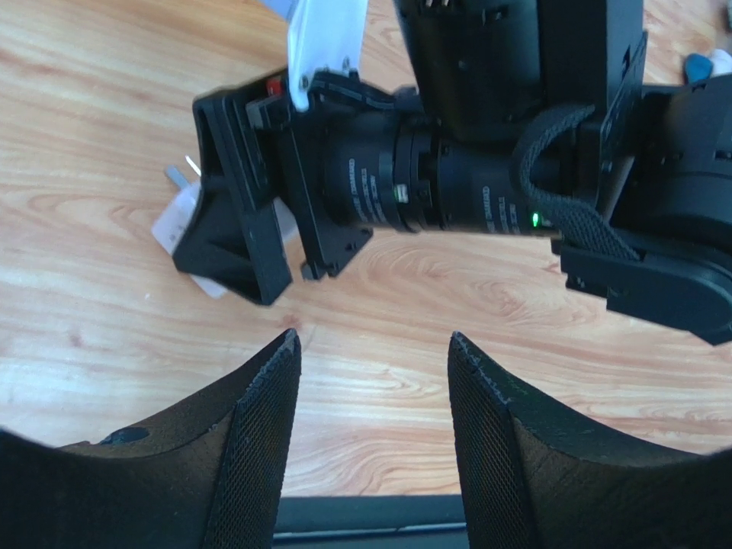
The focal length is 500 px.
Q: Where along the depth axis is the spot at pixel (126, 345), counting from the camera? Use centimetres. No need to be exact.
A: 30
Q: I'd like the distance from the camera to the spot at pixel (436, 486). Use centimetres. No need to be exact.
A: 38
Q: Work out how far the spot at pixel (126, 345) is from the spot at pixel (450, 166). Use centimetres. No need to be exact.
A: 23
